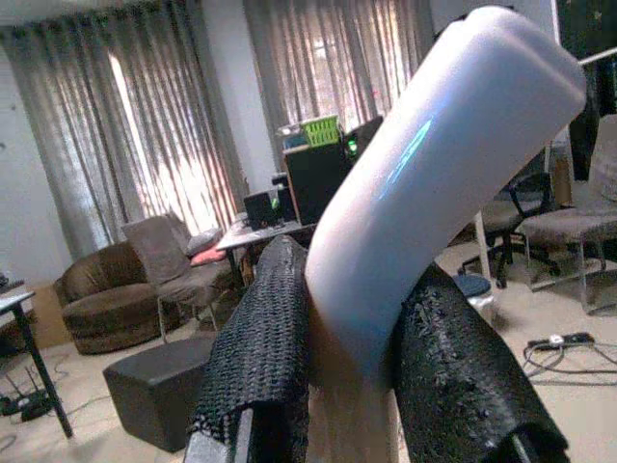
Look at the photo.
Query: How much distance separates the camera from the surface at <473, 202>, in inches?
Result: 2.8
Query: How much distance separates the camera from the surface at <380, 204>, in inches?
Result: 2.7
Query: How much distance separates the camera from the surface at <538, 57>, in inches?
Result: 2.5
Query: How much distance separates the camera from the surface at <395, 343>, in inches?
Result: 2.9
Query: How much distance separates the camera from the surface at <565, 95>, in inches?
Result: 2.6
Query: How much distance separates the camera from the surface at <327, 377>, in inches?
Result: 3.1
